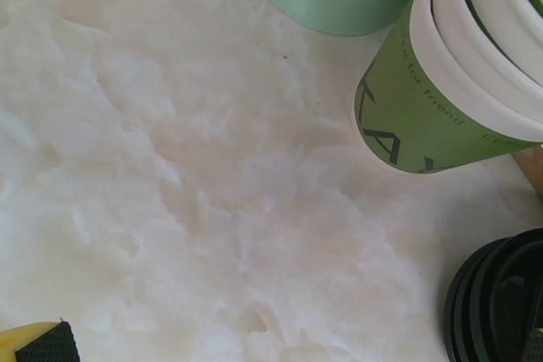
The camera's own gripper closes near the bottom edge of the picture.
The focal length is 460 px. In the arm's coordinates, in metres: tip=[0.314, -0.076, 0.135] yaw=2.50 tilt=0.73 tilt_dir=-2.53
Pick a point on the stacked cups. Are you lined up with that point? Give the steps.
Stacked cups: at (432, 120)
Where the gripper would land if lowered vertically: (225, 316)
Gap right in the picture: about 0.064 m
Gap up in the picture: about 0.074 m
Picture right, in the arm's axes = (cos(yaw), sin(yaw)) = (cos(2.50), sin(2.50)) = (-0.801, 0.598)
Picture up, in the arm's axes = (-sin(yaw), cos(yaw)) = (-0.598, -0.801)
Move = gap right * picture right + gap up * picture up = 0.064 * (-0.801, 0.598) + 0.074 * (-0.598, -0.801) = (-0.096, -0.021) m
New position = tip + move = (0.314, -0.076) + (-0.096, -0.021) = (0.218, -0.097) m
Length of the move = sqrt((-0.096)^2 + (-0.021)^2) = 0.098 m
Lined up (within 0.02 m)? 0.098 >= 0.02, so no
